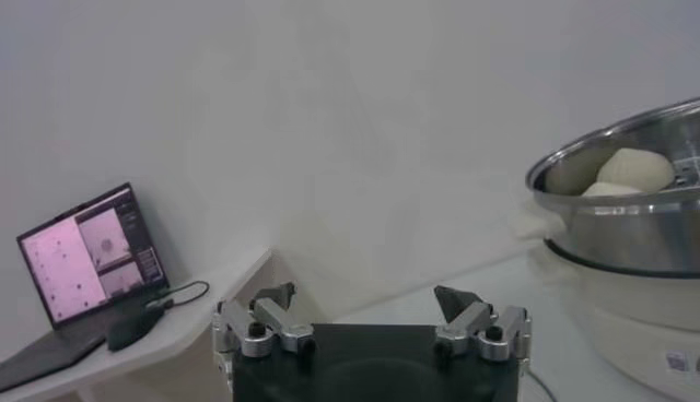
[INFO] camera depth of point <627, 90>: 0.62 m
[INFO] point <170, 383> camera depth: 0.96 m
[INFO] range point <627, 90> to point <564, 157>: 0.28 m
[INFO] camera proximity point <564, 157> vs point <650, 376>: point <650, 376>
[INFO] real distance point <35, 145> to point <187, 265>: 0.49 m
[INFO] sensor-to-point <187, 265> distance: 0.88 m
